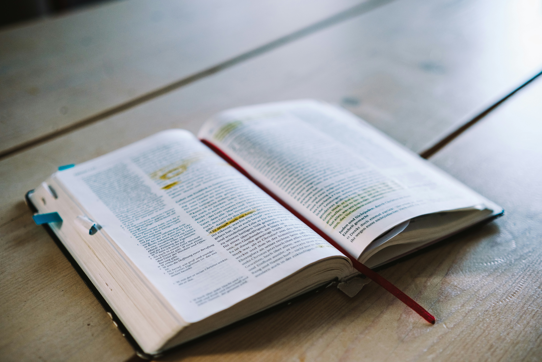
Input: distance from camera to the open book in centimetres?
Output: 32.2 centimeters.
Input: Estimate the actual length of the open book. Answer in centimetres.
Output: 26.6 centimeters.
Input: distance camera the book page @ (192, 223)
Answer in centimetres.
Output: 32.6 centimeters.
